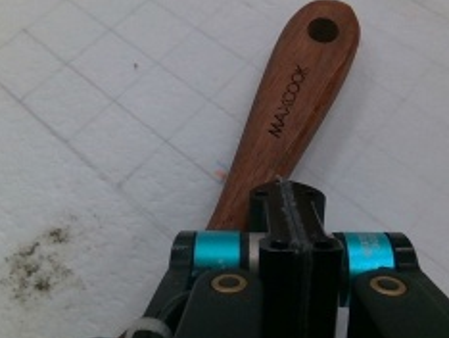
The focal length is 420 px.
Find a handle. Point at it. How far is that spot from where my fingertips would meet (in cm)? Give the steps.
Where the fingertips would meet: pixel (277, 225), depth ≈ 11.4 cm
Handle: pixel (286, 112), depth ≈ 10.2 cm
Forward = object depth - fingertip depth = 10.2 - 11.4 = -1.2 cm
Right of the fingertips ≈ 0.1 cm
Down from the fingertips ≈ -2.8 cm
Straight-line distance = sqrt(forward^2 + right^2 + down^2) = sqrt((-1.2)^2 + 0.1^2 + (-2.8)^2) = 3.0 cm
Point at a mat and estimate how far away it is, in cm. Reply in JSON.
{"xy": [41, 256], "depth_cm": 11.4}
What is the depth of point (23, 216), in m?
0.119
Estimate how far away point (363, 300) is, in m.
0.066
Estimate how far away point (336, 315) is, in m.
0.074
